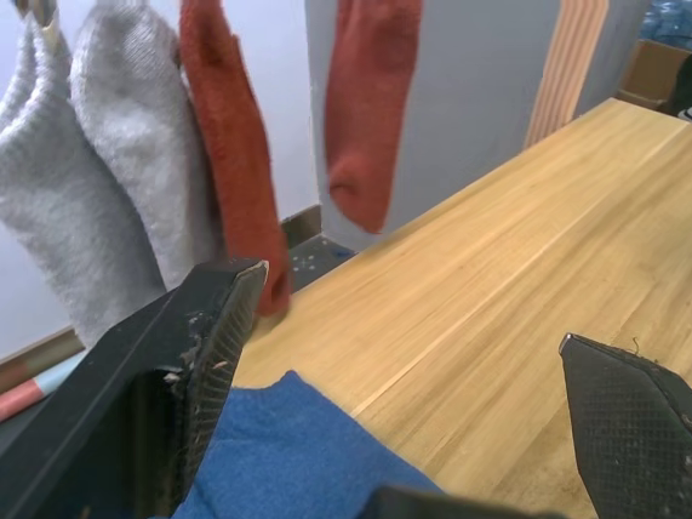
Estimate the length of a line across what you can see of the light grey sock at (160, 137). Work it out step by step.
Actual span ~ 4.2 cm
Endpoints: (99, 153), (197, 128)
Span in the image = sqrt((197 - 99)**2 + (153 - 128)**2) = 101 px
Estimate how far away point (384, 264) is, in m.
0.35
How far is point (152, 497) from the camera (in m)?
0.07
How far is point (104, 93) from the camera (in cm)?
17.1
